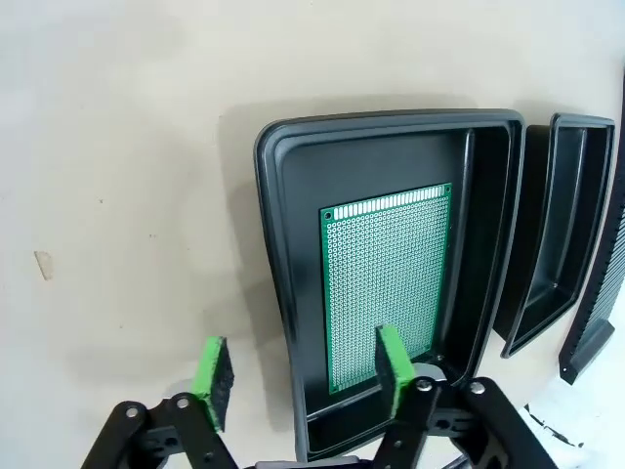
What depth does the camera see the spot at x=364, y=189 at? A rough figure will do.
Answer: roughly 15cm
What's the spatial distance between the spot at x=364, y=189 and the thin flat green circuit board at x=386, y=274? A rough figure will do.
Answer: roughly 5cm
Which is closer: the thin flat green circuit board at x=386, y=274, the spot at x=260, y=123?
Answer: the spot at x=260, y=123
